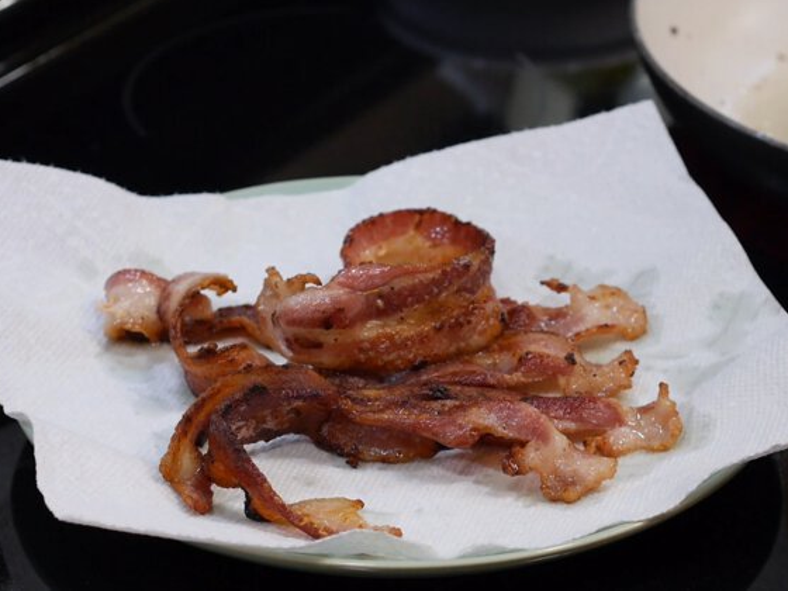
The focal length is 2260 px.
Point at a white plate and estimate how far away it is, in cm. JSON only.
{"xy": [435, 564], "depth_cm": 67.5}
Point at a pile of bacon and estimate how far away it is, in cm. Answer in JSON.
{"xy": [394, 370], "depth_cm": 76.8}
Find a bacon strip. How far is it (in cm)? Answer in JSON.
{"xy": [483, 424], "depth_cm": 72.5}
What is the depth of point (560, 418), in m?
0.74
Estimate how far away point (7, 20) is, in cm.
100.3
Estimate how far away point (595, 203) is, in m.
0.85
